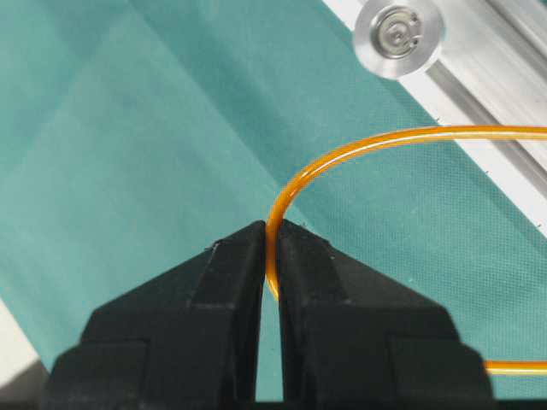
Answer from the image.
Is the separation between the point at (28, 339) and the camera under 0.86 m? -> Yes.
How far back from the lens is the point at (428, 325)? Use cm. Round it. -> Around 8 cm.
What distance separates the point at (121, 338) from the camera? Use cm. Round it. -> Around 7 cm.
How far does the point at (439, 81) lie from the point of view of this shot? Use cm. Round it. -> Around 23 cm.
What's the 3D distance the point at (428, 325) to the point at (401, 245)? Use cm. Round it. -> Around 20 cm.
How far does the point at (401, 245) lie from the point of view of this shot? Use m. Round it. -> Around 0.28 m.
